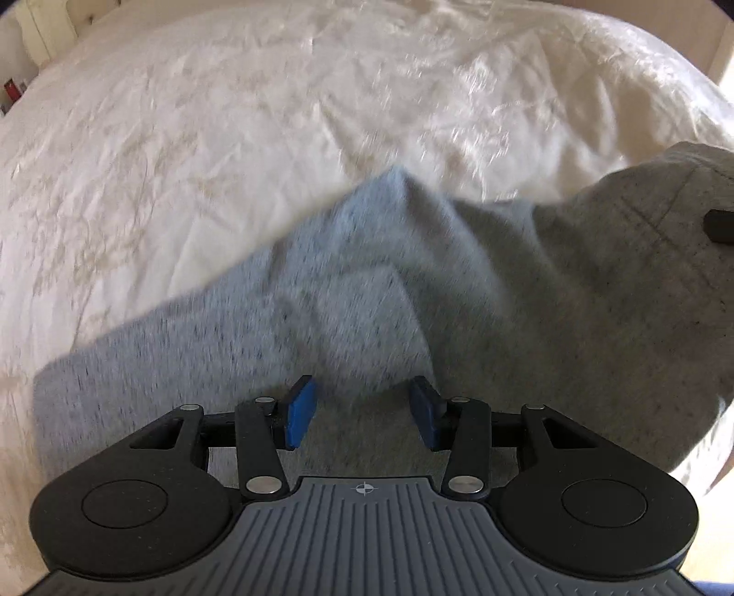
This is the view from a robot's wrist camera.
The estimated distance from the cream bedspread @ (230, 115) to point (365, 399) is 28.1 cm.
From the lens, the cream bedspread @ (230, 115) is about 26.7 cm away.
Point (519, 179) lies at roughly 22.8 cm from the camera.
